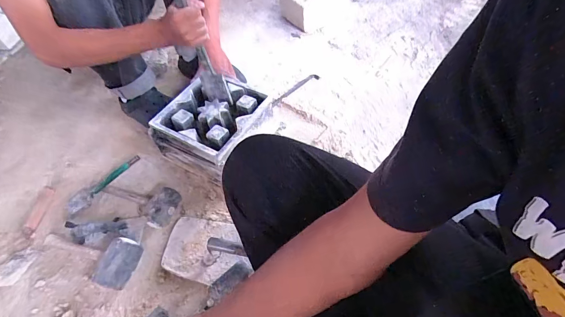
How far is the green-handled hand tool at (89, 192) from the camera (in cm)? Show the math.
Edge pixels: (67, 213), (137, 155)
True size across the line of sight: about 23.4 cm
Apparent size = sqrt((137 - 67)^2 + (213 - 155)^2) = 91 px
Focal length: about 320 px
Distance = focal length * true size / apparent size = 320 * 23.4 / 91 = 82.3 cm
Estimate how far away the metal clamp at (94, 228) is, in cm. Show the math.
Edge pixels: (70, 232), (127, 228)
True size across the line of sight: about 13.1 cm
Apparent size = sqrt((127 - 70)^2 + (232 - 228)^2) = 57 px
Distance = focal length * true size / apparent size = 320 * 13.1 / 57 = 73.5 cm
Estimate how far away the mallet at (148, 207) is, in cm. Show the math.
Edge pixels: (108, 186), (165, 226)
True size across the line of sight: about 17.2 cm
Apparent size = sqrt((165 - 108)^2 + (226 - 186)^2) = 70 px
Distance = focal length * true size / apparent size = 320 * 17.2 / 70 = 78.6 cm
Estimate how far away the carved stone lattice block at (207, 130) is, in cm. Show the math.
Edge pixels: (226, 80), (166, 157)
True size across the line of sight: about 24.5 cm
Apparent size = sqrt((226 - 166)^2 + (157 - 80)^2) = 98 px
Distance = focal length * true size / apparent size = 320 * 24.5 / 98 = 80.0 cm
